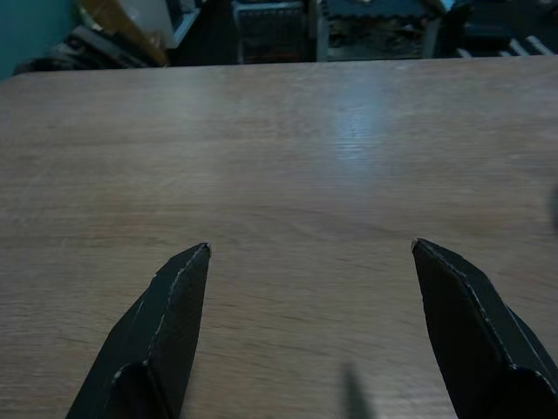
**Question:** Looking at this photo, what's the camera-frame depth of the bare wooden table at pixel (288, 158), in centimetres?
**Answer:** 25.8

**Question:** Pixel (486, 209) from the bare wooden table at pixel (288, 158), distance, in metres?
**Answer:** 0.131

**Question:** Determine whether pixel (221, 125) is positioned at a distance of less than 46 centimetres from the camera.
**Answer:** Yes.

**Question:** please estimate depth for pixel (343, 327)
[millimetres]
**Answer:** 164

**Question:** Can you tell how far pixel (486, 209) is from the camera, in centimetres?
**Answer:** 21.2

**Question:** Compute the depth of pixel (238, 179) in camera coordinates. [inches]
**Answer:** 9.6

